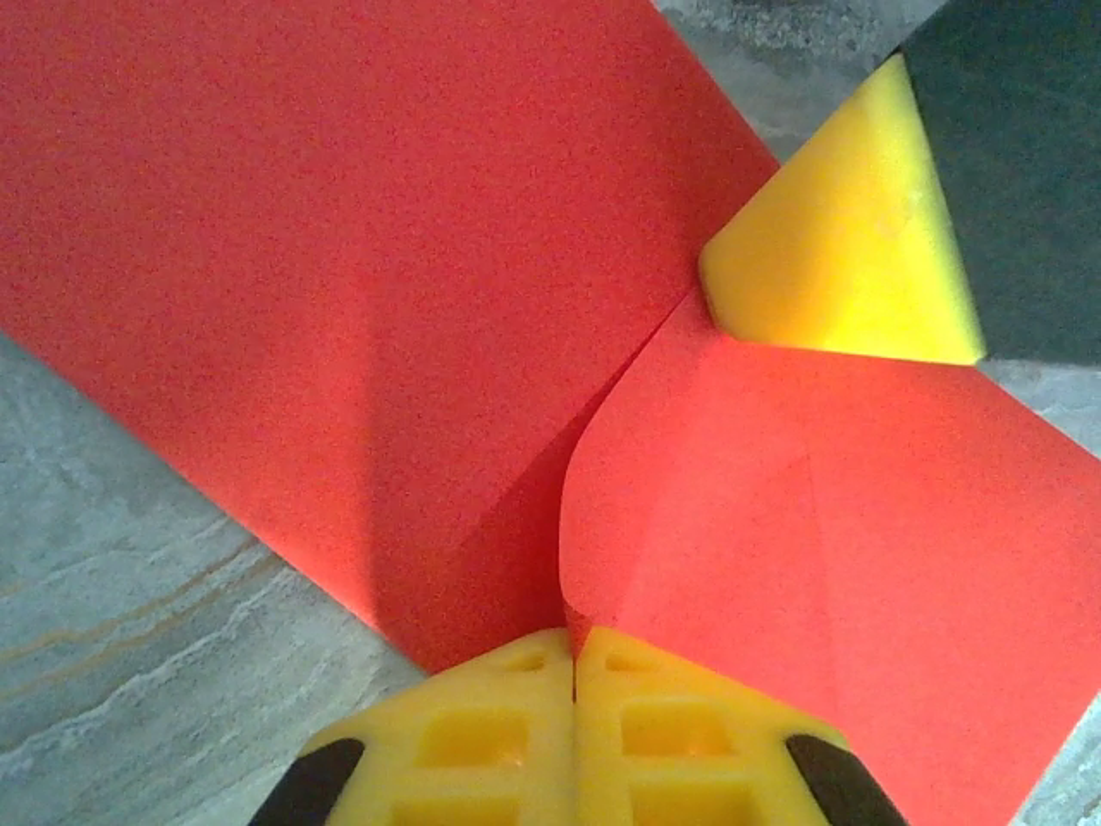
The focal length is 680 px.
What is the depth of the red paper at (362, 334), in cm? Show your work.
True size ≈ 7.9 cm
Endpoints: (11, 334), (649, 334)
Apparent size = 649 - 11 = 638 px
Depth = focal length · true size / apparent size = 680 · 7.9 / 638 = 8.4 cm
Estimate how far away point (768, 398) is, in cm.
10.9
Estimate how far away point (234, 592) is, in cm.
8.0
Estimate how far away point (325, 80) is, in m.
0.088
